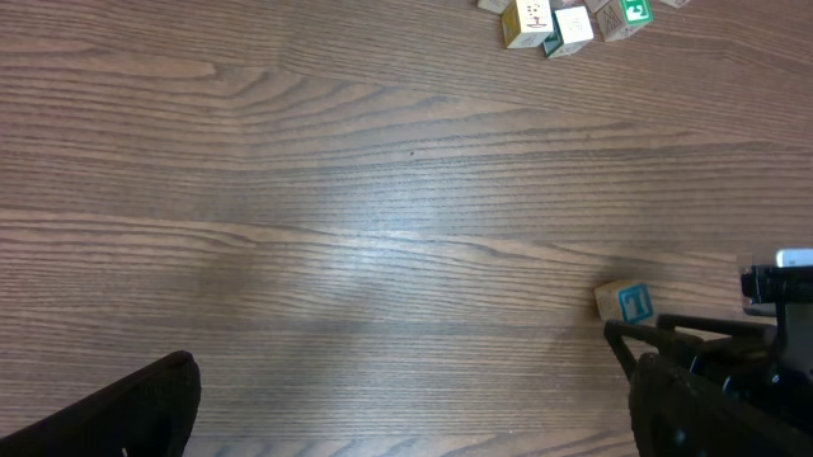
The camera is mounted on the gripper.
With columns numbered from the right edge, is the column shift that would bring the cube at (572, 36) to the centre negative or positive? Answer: positive
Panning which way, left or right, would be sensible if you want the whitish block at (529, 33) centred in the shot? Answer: right
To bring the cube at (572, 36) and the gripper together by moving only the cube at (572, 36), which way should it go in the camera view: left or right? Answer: left
